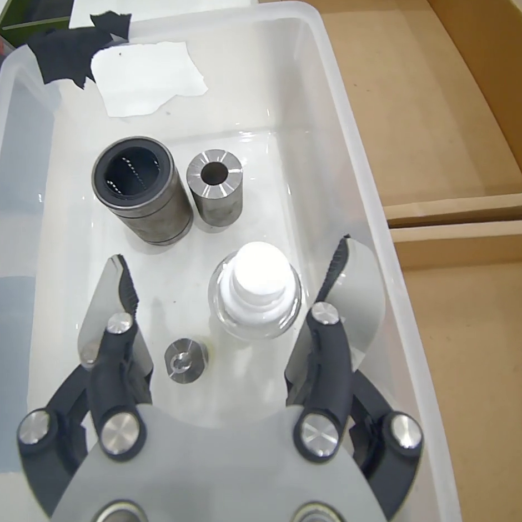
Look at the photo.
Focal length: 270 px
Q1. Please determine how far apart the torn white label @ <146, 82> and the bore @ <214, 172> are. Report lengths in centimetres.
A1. 8.3 centimetres.

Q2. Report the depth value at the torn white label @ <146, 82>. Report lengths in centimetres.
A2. 18.7 centimetres.

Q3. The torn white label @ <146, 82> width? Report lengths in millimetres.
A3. 45 millimetres.

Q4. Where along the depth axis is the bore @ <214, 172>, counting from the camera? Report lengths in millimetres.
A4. 184 millimetres.

